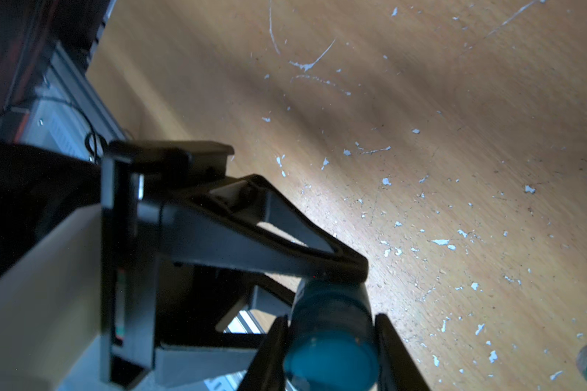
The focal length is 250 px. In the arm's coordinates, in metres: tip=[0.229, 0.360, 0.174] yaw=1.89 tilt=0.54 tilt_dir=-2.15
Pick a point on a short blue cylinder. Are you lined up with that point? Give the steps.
Short blue cylinder: pixel (330, 355)
Spot straight below the gripper: (324, 329)
Gap right in the picture ≈ 0.008 m
Gap up in the picture ≈ 0.003 m
Picture right, in the arm's axes = (cos(yaw), sin(yaw)) = (cos(1.89), sin(1.89)) = (-0.314, 0.949)
Picture up, in the arm's axes = (-sin(yaw), cos(yaw)) = (-0.949, -0.314)
Move = gap right · picture right + gap up · picture up = 0.008 · (-0.314, 0.949) + 0.003 · (-0.949, -0.314) = (-0.005, 0.007) m
New position = tip + move = (0.229, 0.360) + (-0.005, 0.007) = (0.224, 0.367) m
Length of the move = √((-0.005)² + 0.007²) = 0.009 m
Lined up (within 0.02 m)? 0.009 < 0.02, so yes
